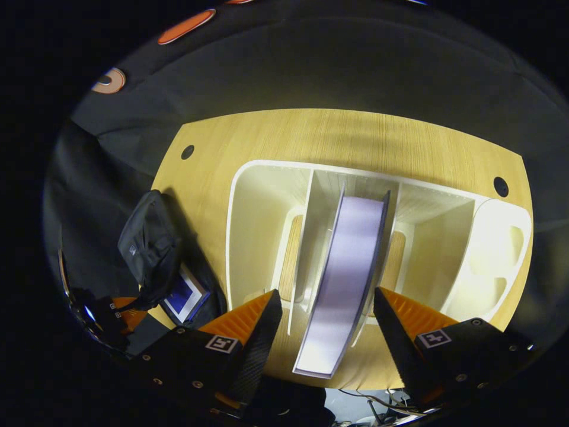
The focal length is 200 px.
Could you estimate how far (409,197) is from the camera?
159 millimetres

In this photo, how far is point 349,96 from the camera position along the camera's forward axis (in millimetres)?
300

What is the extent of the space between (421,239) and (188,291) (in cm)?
47.6

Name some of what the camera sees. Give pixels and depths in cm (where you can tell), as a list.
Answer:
- bookshelf (259, 207): 25.1 cm
- schoolbag (147, 249)
- blue book (184, 295): 36.3 cm

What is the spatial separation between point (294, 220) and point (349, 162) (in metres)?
0.17

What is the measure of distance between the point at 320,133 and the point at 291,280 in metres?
0.34

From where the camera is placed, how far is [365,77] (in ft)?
0.70

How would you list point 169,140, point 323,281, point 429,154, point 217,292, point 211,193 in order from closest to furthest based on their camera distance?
point 323,281
point 429,154
point 217,292
point 211,193
point 169,140

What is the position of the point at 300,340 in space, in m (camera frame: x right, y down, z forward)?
(0.017, 0.284, 0.299)

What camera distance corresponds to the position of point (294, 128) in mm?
402

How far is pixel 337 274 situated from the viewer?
3.77 inches

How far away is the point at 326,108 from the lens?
0.38 metres

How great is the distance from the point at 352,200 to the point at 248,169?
4.93 inches

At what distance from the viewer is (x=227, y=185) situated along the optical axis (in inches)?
16.98

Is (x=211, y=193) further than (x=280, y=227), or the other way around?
(x=211, y=193)

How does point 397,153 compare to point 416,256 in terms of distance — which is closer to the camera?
point 416,256

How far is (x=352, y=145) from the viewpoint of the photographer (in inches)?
13.45

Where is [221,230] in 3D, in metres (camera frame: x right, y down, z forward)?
(-0.144, 0.043, 0.411)
